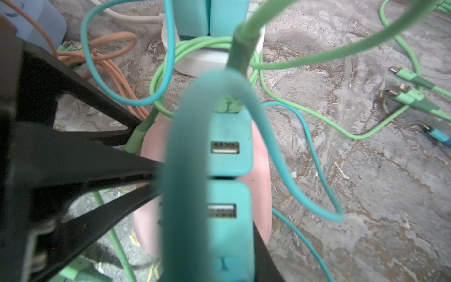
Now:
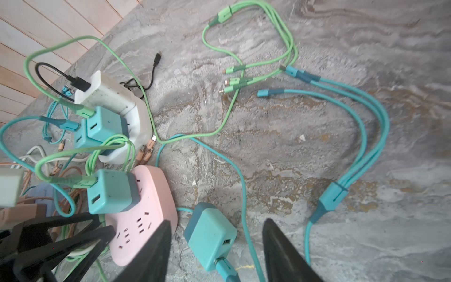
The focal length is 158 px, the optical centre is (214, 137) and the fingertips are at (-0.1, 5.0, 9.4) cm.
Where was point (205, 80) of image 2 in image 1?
[361, 58]
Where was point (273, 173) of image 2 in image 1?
[406, 233]
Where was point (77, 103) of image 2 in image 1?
out of view
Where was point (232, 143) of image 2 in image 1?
[367, 163]
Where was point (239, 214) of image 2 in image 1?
[344, 253]
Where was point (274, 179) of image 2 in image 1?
[405, 241]
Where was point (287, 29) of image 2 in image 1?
out of view
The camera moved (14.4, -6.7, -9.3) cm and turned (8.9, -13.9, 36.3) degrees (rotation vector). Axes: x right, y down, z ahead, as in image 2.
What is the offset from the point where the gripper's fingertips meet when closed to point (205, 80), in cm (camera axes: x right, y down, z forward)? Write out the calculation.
Match in image 1: (361, 58)
Lens distortion: small
Corrected for the turn = (361, 58) rotated by (-8.9, 13.9, -36.3) degrees = (338, -18)
Parallax in x = 338 - 205 = 133 px
Pixels from centre = 338 - 214 = 124 px
Depth = (focal length · move right - pixels from centre · move ahead) / parallax = (158 · 14.4 - 124 · (-9.3)) / 133 = (2275.2 - (-1153.2)) / 133 = 3428.4 / 133 = 25.8 cm
Right of the camera ≈ -1.5 cm
Down from the camera ≈ -8.8 cm
Offset = (right, down, depth) - fingertips = (-1.5, -8.8, 25.8) - (-0.1, 5.0, 9.4) = (-1.4, -13.8, 16.4) cm
Between the fingers? no
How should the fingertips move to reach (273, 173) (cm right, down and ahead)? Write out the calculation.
Match in image 1: (406, 233)
Lens distortion: small
Corrected for the turn = (406, 233) rotated by (-8.9, 13.9, -36.3) degrees = (616, 91)
Parallax in x = 616 - 273 = 343 px
Pixels from centre = 616 - 214 = 402 px
Depth = (focal length · move right - pixels from centre · move ahead) / parallax = (158 · 14.4 - 402 · (-9.3)) / 343 = (2275.2 - (-3738.6)) / 343 = 6013.8 / 343 = 17.5 cm
Right of the camera ≈ 6.6 cm
Down from the camera ≈ 3.7 cm
Offset = (right, down, depth) - fingertips = (6.6, 3.7, 17.5) - (-0.1, 5.0, 9.4) = (6.7, -1.3, 8.1) cm
Between the fingers? no
